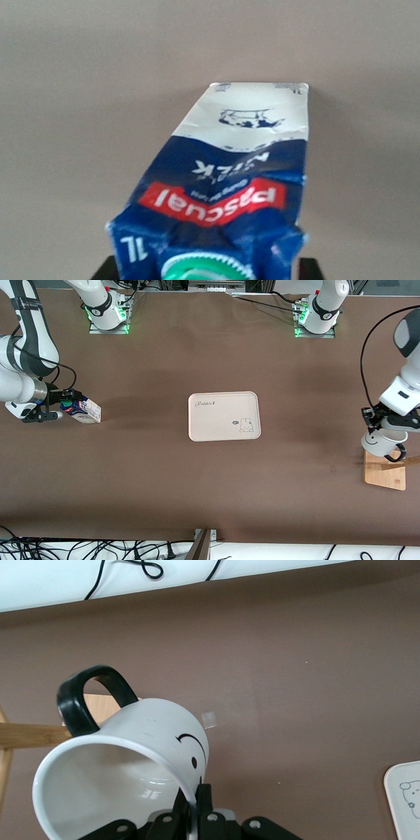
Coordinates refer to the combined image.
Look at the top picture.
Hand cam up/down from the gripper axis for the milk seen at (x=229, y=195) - Up.
